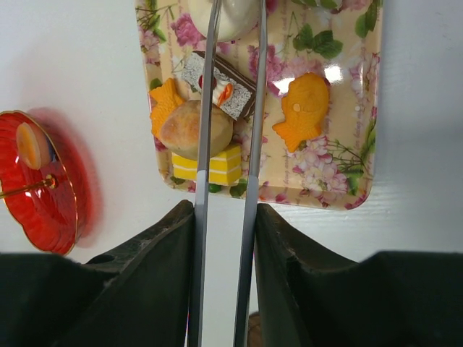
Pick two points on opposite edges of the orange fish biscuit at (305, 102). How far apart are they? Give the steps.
Real size ~ 6.3 cm
Endpoints: (289, 151), (315, 74)
Size in pixels = sqrt((315 - 289)**2 + (151 - 74)**2) = 81 px
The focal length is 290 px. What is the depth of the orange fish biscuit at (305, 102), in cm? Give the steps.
Distance from the camera = focal length * real size / size in pixels = 290 * 6.3 / 81 = 22.6 cm
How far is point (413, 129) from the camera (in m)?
0.198
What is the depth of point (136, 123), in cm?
33.5
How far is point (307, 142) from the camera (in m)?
0.237
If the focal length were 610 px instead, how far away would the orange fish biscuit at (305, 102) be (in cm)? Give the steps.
Distance from the camera = focal length * real size / size in pixels = 610 * 6.3 / 81 = 47.4 cm
